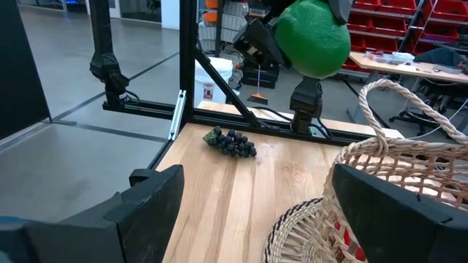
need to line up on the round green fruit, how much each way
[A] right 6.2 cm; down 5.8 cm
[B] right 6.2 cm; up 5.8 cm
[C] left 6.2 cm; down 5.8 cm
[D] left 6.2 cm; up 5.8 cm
[B]

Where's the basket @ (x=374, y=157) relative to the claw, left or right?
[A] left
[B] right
[B]

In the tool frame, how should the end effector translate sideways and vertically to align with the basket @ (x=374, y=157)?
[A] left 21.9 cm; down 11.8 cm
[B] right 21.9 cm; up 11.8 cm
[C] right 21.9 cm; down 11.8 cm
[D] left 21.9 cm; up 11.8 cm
[C]

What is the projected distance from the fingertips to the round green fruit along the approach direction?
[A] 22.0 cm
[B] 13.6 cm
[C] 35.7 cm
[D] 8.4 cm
[B]

